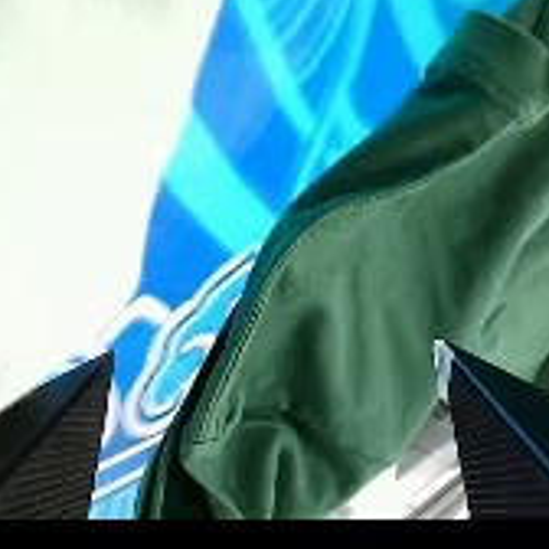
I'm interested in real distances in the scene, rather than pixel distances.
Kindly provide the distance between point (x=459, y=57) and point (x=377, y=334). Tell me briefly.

Straight-line distance, point (x=459, y=57) to point (x=377, y=334): 130 mm.

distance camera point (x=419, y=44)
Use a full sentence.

The z-distance from the camera to point (x=419, y=44) is 295 mm.

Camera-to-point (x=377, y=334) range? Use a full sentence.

The depth of point (x=377, y=334) is 368 mm.

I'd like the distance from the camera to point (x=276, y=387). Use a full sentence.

The distance from the camera to point (x=276, y=387) comes out to 337 mm.

